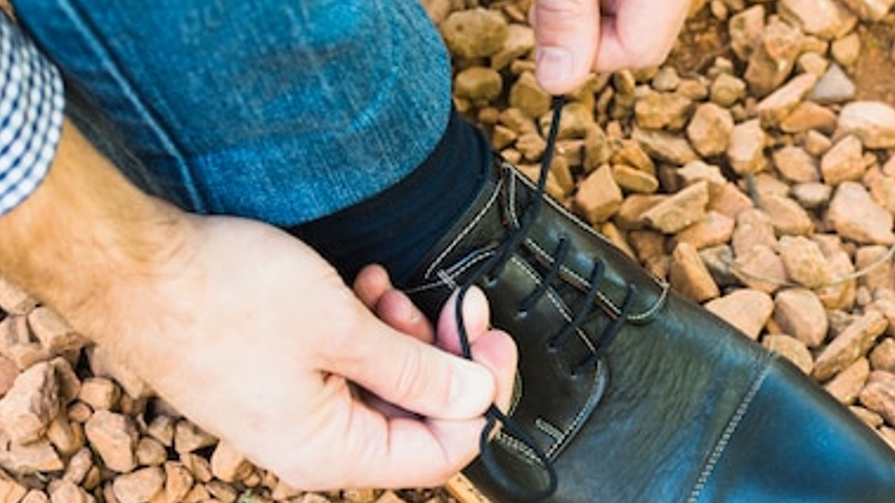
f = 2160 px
the black sock z-depth (centimeters): 86.3
the black leather shoe at column 667, row 430 camera range (centimeters): 90.9
the shoe toe cap camera range (centimeters): 89.8
est. distance the shoe toe cap at column 801, row 494 to the black shoelace at column 530, row 301 (centimeters): 13.9
depth to the black shoelace (centimeters): 89.3
distance the black sock at column 407, row 208 to the black leather shoe at column 667, row 430 (centimeters): 14.9
spatial distance point column 192, row 10 to point column 24, row 187 (centimeters): 8.2
